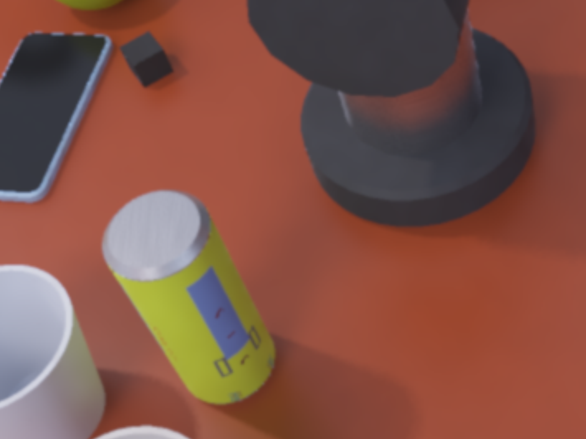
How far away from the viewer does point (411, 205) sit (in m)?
0.709

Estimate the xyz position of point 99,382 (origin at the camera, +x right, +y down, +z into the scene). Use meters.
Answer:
(-0.106, 0.090, 0.704)

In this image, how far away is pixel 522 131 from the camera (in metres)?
0.714

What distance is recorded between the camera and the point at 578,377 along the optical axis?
64.7cm

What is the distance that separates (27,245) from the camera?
2.603 feet

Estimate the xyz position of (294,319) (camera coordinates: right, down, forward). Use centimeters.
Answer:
(0.1, 5.7, 71.3)

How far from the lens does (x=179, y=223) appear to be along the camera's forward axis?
1.965 feet

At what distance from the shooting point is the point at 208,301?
614 mm

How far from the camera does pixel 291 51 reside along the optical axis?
64.2 centimetres

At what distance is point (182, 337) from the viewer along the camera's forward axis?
63.0 centimetres

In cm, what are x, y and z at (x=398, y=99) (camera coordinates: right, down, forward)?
(5.8, -6.7, 68.0)

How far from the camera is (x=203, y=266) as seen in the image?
0.598 meters
